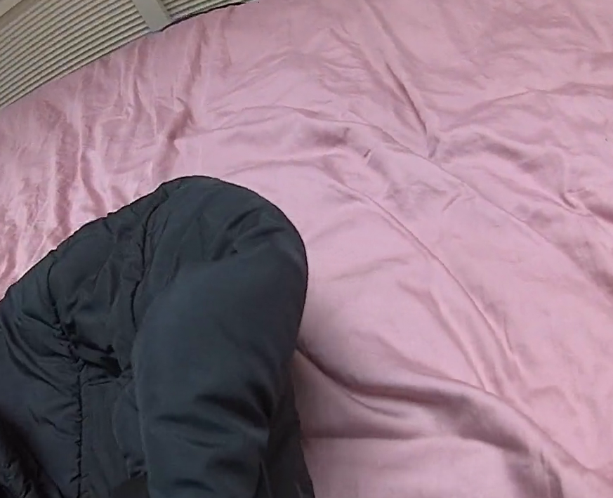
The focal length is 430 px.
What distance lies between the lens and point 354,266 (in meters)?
0.252

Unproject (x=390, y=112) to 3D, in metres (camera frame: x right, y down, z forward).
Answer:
(0.073, -0.115, 0.348)

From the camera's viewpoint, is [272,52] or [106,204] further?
[272,52]

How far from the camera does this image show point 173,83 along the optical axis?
0.519m

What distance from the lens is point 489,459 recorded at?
0.169m

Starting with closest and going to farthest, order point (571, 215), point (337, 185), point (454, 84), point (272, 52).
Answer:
point (571, 215) → point (337, 185) → point (454, 84) → point (272, 52)

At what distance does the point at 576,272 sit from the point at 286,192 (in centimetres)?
20.1

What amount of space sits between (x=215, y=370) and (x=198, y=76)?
1.590 ft

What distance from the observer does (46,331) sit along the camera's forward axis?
0.208 metres

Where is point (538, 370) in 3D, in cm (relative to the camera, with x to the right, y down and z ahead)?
(11.8, 5.2, 18.6)

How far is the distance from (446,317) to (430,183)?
10.4 cm

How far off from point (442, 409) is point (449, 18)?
0.446m

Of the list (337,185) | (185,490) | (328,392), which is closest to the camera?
(185,490)

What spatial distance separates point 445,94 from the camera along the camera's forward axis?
0.353 m

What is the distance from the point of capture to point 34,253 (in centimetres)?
36.8

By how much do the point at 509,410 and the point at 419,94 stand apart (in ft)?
0.913

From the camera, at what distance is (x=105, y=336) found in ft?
0.665

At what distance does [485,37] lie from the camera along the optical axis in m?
0.403

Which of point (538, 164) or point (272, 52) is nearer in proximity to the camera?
point (538, 164)

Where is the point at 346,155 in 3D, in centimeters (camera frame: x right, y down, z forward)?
(3.2, -7.0, 32.1)

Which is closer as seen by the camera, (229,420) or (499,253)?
(229,420)

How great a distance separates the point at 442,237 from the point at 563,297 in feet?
0.265

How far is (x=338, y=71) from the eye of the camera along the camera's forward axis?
16.32 inches
